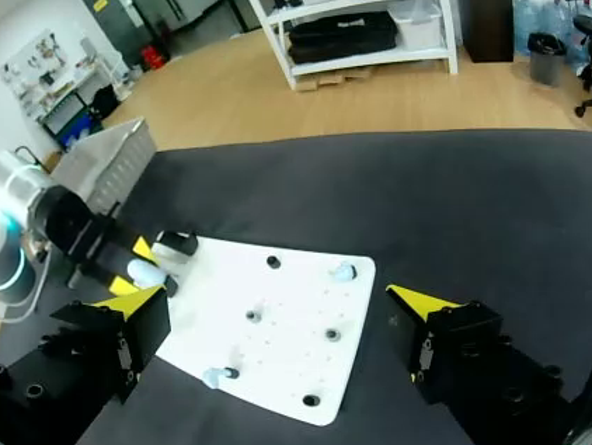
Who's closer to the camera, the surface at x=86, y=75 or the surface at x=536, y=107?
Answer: surface at x=536, y=107
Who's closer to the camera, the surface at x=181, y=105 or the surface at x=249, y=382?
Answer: surface at x=249, y=382
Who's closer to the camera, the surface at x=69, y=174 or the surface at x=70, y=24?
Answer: surface at x=69, y=174
